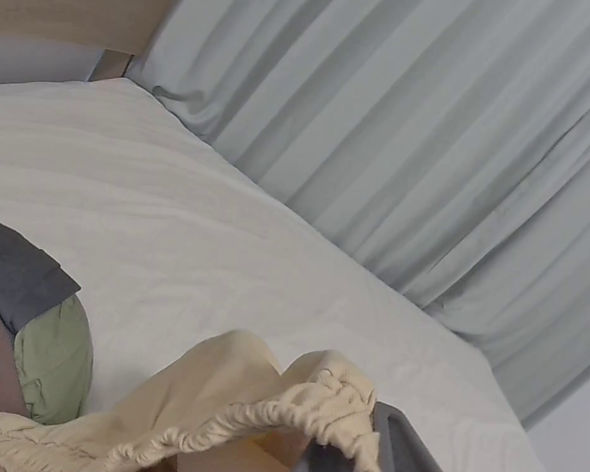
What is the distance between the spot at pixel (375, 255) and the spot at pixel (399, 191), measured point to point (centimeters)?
About 29.3 centimeters apart.
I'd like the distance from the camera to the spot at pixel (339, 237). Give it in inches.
Somewhere near 50.1 inches.
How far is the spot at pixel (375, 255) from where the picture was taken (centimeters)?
Estimated at 130.9 centimeters.
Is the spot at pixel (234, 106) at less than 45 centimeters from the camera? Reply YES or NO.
NO
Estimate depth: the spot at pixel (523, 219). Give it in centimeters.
Around 110.3 centimeters.
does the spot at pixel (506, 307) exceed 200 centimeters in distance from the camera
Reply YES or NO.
NO
